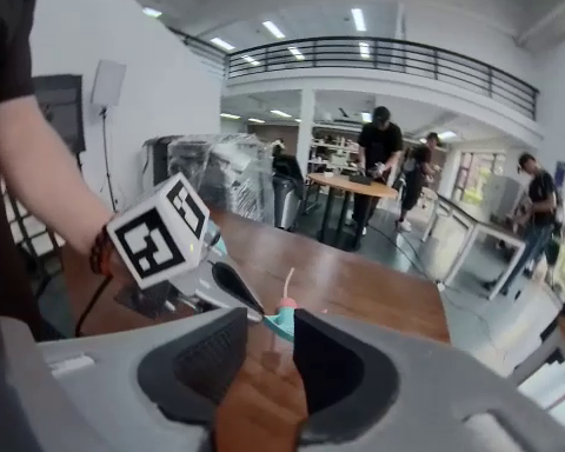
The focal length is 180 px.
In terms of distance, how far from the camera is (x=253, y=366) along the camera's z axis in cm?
22.4

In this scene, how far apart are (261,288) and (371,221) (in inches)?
112.88

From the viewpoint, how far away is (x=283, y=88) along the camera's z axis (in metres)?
3.313

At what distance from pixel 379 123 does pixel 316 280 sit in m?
2.078

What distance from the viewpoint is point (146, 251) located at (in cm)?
11.9

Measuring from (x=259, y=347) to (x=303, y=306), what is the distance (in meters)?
0.121

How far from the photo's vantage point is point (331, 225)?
2.452 meters

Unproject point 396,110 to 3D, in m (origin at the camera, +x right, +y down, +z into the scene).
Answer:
(2.686, -2.656, 3.336)

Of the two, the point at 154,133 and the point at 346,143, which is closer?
the point at 154,133

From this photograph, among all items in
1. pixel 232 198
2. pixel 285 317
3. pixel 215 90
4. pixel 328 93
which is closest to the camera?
pixel 285 317

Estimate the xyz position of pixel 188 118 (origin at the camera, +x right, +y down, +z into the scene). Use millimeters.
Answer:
(-1222, -1426, 1943)

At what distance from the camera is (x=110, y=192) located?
1.271 meters

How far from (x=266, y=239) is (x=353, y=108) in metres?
4.676

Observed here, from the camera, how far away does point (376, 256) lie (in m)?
1.935

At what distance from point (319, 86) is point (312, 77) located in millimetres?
261

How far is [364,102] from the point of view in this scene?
11.196 feet

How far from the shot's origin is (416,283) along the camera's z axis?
43.8 centimetres

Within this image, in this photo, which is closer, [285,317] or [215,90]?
[285,317]

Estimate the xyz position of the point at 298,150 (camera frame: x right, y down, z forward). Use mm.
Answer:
(362, -1664, 3722)

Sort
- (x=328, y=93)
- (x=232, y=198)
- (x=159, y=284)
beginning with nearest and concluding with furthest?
(x=159, y=284)
(x=232, y=198)
(x=328, y=93)

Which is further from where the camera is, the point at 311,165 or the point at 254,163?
the point at 311,165

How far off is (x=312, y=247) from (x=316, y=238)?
159.7 cm

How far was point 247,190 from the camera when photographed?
1.112 m
